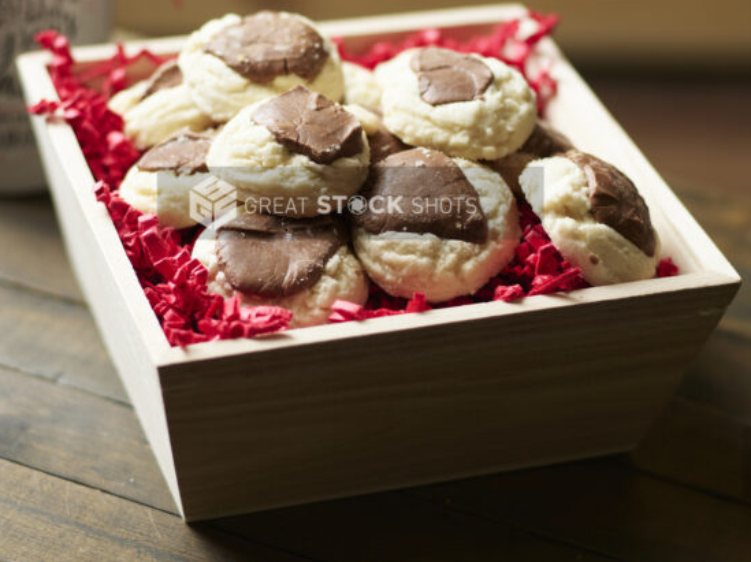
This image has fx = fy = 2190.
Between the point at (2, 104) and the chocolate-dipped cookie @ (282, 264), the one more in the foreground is the chocolate-dipped cookie @ (282, 264).
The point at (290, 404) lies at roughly 670mm from the camera.
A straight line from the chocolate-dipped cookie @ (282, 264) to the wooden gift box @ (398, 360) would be 48mm long.
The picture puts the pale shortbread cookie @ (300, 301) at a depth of 677mm.
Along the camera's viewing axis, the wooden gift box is 670mm out.
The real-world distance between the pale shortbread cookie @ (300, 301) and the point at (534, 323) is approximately 73mm.
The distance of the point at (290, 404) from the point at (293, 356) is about 22mm.
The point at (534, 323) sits 674mm from the camera.
